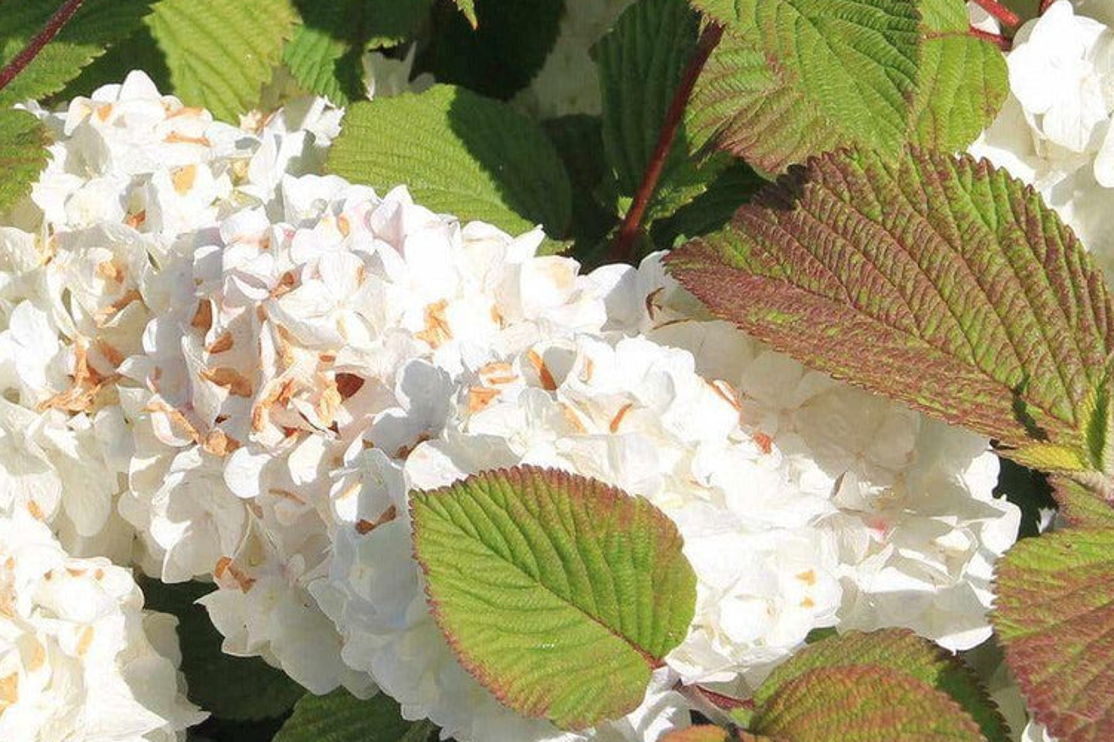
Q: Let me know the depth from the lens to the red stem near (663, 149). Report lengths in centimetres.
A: Looks like 54.4 centimeters.
